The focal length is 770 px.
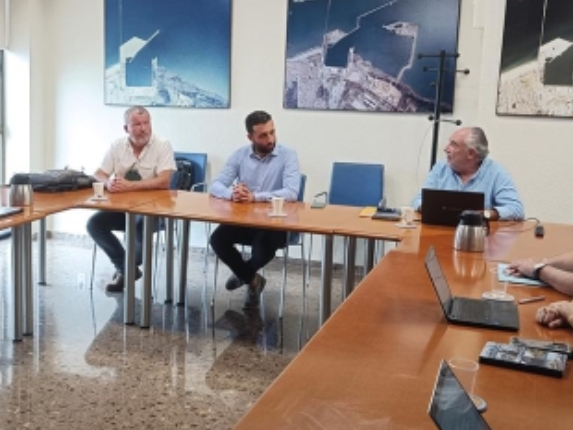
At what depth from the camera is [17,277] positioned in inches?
166

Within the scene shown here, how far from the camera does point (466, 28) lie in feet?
18.8

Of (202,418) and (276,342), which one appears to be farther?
(276,342)

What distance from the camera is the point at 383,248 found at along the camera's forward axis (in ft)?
17.5

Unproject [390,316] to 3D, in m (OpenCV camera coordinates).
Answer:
(0.35, 0.34, 2.68)

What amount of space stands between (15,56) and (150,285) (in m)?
3.17

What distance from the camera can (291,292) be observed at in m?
5.57

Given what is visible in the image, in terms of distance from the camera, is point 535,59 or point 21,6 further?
point 21,6

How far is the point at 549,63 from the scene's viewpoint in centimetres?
533

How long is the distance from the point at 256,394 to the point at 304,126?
9.62 feet

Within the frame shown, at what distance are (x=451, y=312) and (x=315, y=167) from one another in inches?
144

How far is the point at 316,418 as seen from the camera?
1.83 metres

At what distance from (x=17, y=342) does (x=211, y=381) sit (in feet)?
3.87

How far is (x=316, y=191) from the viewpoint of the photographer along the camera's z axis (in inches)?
247

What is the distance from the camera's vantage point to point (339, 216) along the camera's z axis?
446 cm

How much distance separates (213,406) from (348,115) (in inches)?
123

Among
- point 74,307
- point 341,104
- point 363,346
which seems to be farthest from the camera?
point 341,104

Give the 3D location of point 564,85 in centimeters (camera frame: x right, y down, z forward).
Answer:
(183, -86, 532)

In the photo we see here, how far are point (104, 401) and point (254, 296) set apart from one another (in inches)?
72.0

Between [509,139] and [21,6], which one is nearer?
[509,139]

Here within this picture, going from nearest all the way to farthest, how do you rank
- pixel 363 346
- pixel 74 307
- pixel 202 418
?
pixel 363 346 → pixel 202 418 → pixel 74 307

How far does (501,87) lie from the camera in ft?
17.8

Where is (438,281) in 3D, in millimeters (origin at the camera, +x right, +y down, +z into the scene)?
(527, 231, 2798)
